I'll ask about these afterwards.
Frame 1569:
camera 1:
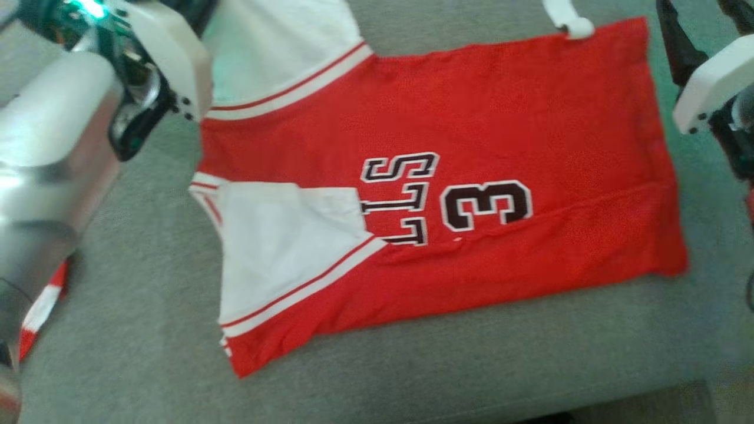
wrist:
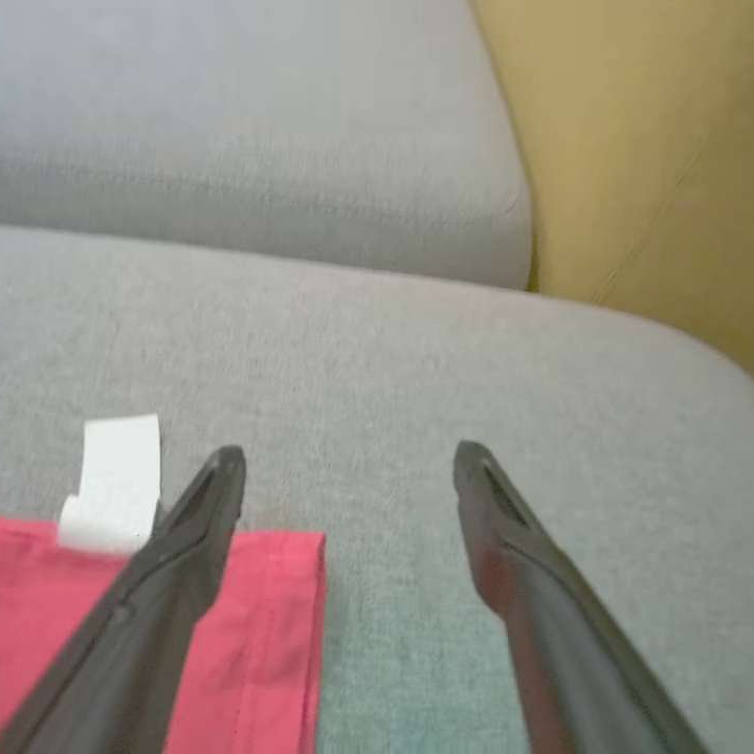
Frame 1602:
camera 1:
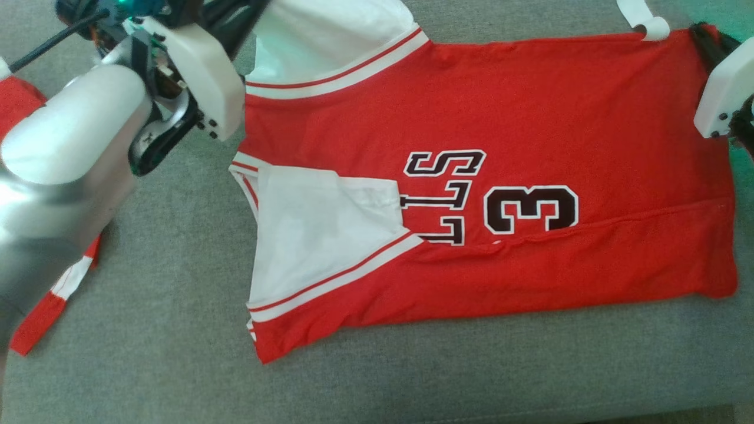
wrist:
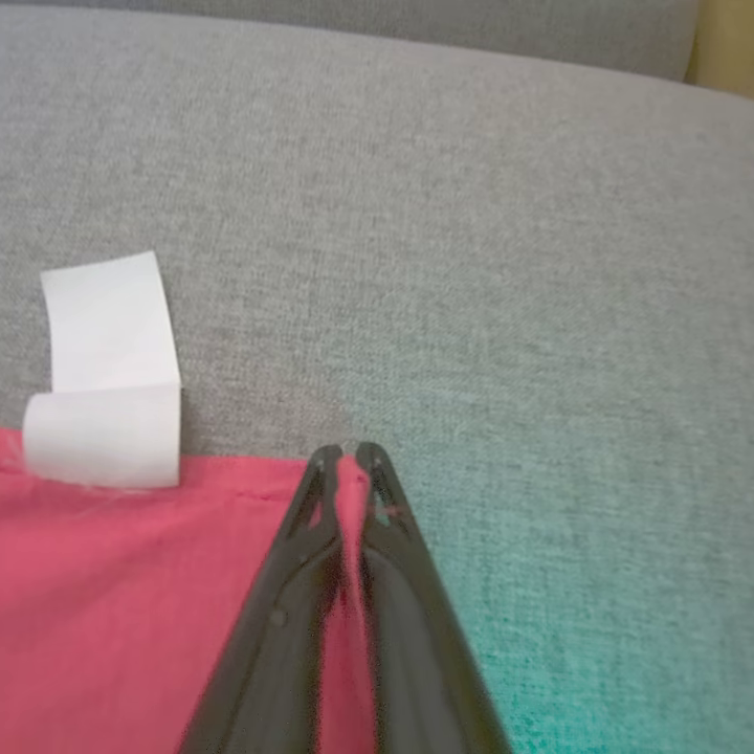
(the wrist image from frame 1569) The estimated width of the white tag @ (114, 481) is 3 cm.
